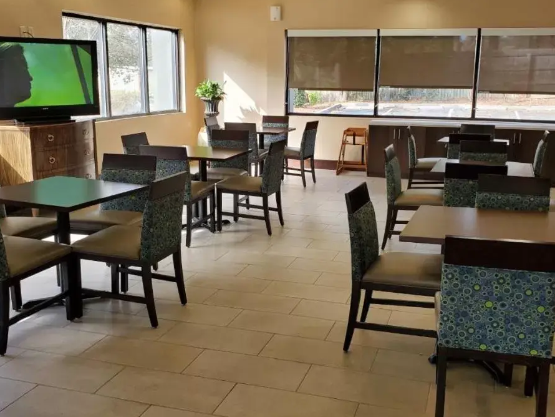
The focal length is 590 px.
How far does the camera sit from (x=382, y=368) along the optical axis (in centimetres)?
301

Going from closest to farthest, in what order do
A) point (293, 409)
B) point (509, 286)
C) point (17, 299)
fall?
point (509, 286) < point (293, 409) < point (17, 299)

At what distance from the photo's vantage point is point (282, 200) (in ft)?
23.2

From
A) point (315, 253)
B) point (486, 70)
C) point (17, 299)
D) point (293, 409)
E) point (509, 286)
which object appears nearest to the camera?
point (509, 286)

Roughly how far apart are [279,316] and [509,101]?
6369 millimetres

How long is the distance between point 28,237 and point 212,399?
1872mm

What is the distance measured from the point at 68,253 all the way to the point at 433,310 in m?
2.25

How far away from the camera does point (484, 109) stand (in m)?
8.66

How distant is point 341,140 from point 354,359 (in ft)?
21.1

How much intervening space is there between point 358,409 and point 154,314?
54.8 inches

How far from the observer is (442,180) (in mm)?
6544

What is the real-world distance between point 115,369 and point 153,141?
20.4 feet

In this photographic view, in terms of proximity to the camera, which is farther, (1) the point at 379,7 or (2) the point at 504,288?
(1) the point at 379,7

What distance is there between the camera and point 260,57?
9575 mm

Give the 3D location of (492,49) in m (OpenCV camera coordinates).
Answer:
(3.09, -2.28, 8.36)

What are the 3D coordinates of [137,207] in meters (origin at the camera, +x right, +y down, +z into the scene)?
(-1.03, -0.01, 4.40)

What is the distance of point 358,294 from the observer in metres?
3.04

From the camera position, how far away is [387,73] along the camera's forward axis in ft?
29.1

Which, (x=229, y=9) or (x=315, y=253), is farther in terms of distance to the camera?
(x=229, y=9)

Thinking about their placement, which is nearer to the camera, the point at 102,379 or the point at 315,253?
the point at 102,379

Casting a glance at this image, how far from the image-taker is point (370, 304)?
380 cm

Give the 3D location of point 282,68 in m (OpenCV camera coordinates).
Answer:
(0.09, -2.18, 9.25)

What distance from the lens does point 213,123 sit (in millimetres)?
8364
